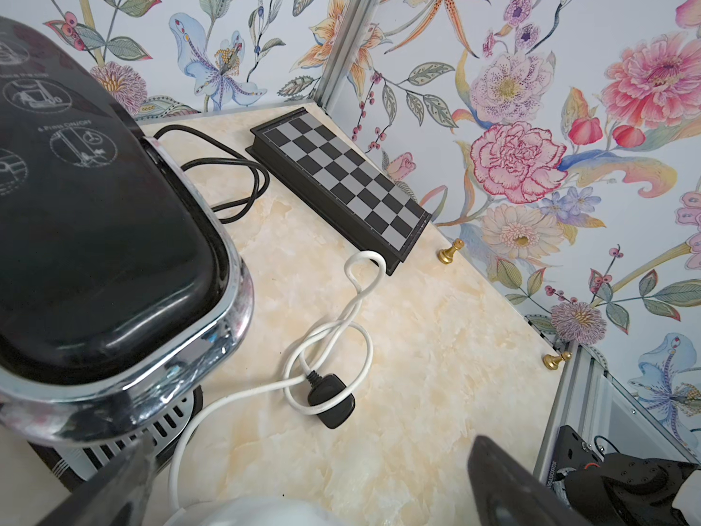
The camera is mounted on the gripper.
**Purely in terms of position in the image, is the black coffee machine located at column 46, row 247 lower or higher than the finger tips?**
Higher.

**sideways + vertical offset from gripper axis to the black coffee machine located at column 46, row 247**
Left 3 inches / up 2 inches.

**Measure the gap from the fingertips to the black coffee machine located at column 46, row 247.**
About 4 inches.

